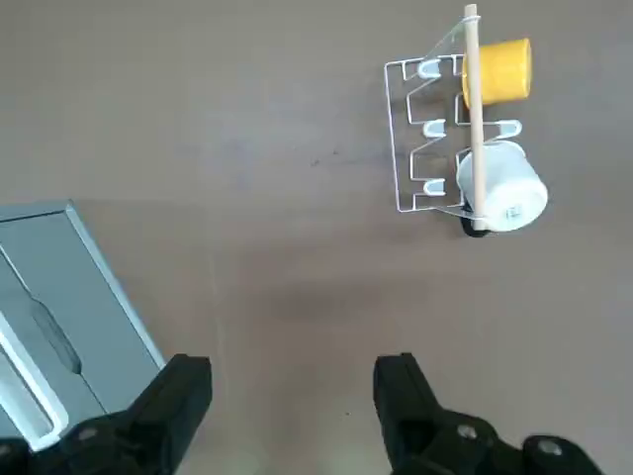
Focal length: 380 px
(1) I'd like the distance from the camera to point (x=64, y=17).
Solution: 0.557 m
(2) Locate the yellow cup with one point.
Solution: (x=499, y=70)
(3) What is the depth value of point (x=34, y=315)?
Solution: 0.451 m
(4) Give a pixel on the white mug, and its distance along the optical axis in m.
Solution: (x=505, y=193), 0.459 m
